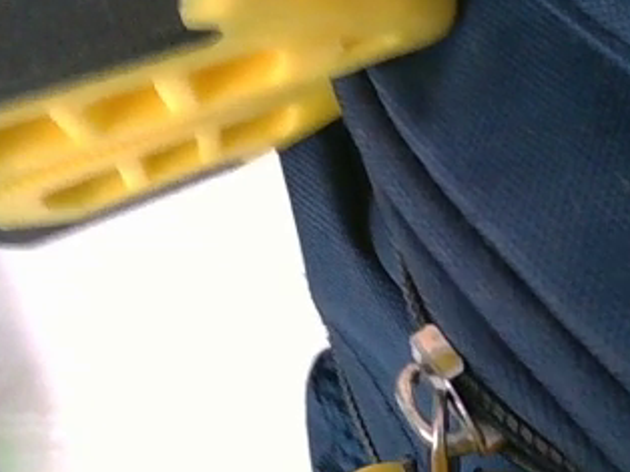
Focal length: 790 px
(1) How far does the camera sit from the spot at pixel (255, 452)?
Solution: The camera is 10.2 inches from the spot at pixel (255, 452).
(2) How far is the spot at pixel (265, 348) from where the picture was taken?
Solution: Close to 10.4 inches.
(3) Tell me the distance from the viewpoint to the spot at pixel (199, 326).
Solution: Its depth is about 11.2 inches.
